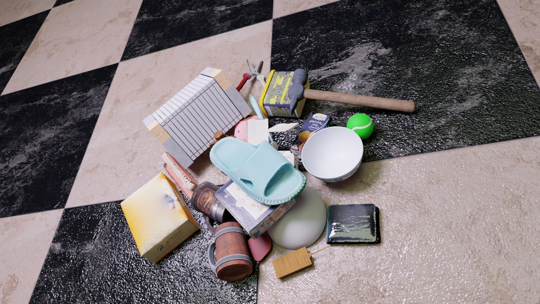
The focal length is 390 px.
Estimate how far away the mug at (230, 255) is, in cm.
88.8
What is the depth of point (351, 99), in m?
0.973
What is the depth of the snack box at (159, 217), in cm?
101.3
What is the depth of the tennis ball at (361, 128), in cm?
95.6
